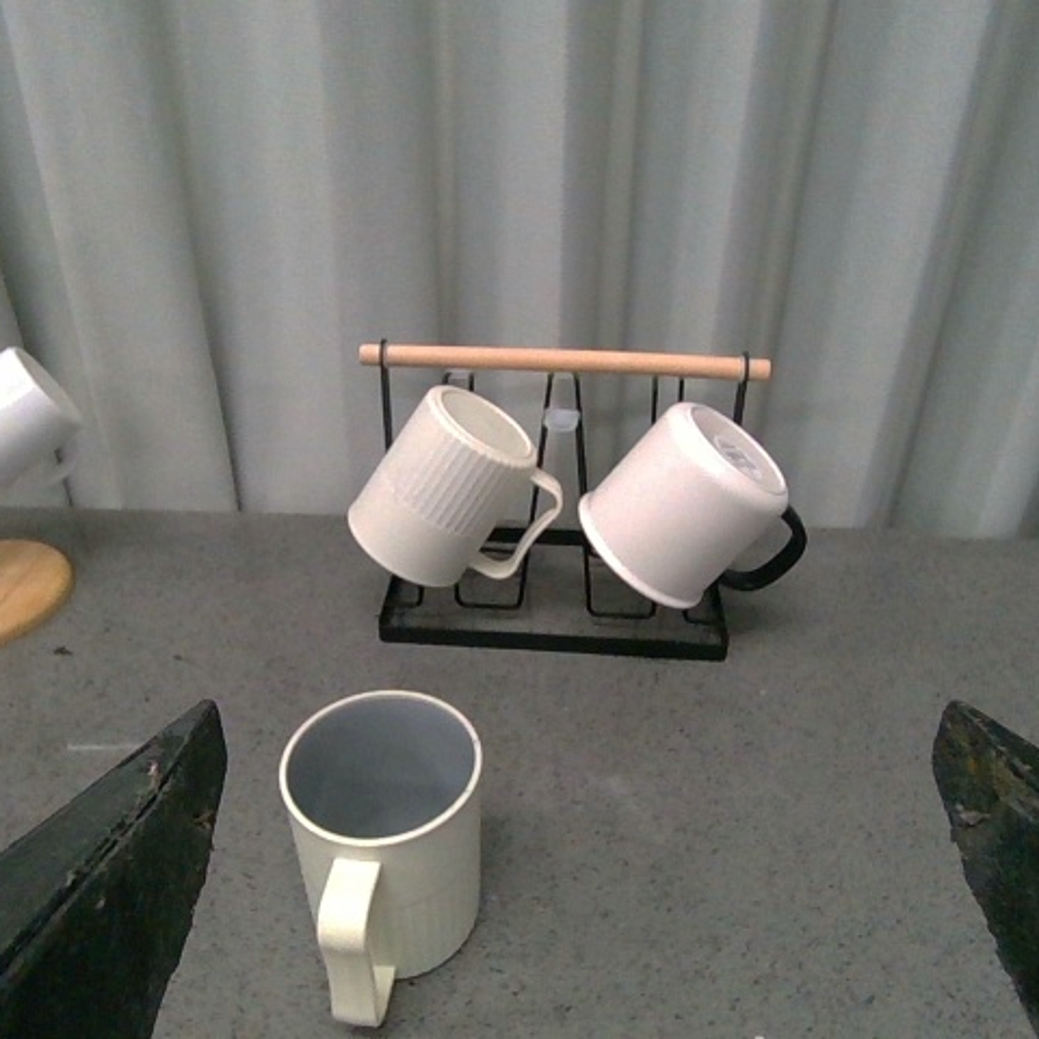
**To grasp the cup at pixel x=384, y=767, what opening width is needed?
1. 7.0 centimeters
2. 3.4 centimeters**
1. 7.0 centimeters

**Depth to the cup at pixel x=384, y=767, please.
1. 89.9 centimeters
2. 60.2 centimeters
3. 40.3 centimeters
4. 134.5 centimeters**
3. 40.3 centimeters

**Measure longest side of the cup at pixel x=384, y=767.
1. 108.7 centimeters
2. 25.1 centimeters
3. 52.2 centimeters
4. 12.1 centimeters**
4. 12.1 centimeters

